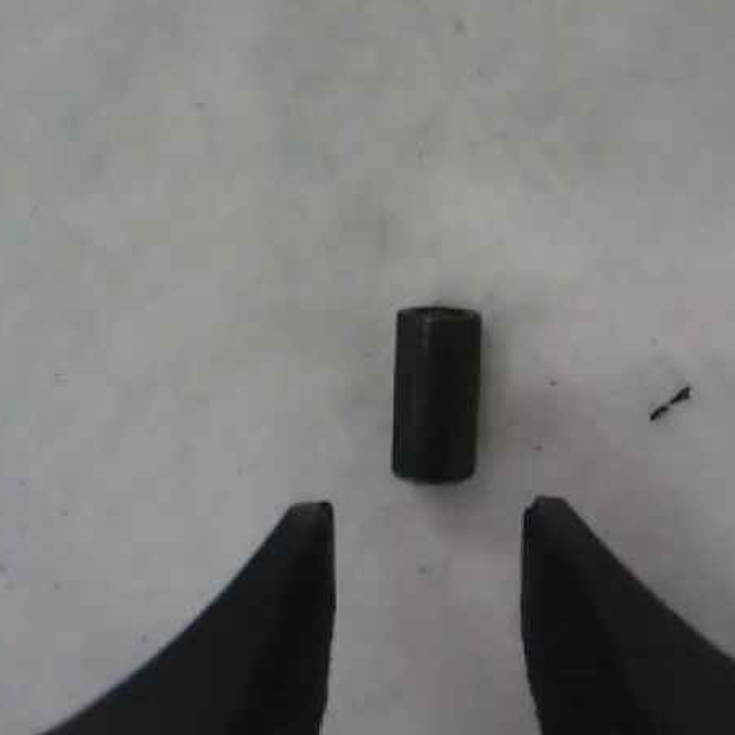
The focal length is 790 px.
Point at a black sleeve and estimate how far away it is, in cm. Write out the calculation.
Position in the image: (436, 390)
Endpoints: (434, 483), (439, 307)
Size in pixels = √((439 - 434)² + (483 - 307)²) = 176 px
Physical size ≈ 3.7 cm
Distance = focal length × physical size / size in pixels = 790 × 3.7 / 176 = 16.6 cm
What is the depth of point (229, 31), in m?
0.168
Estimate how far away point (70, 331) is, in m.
0.179
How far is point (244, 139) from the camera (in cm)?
17.0
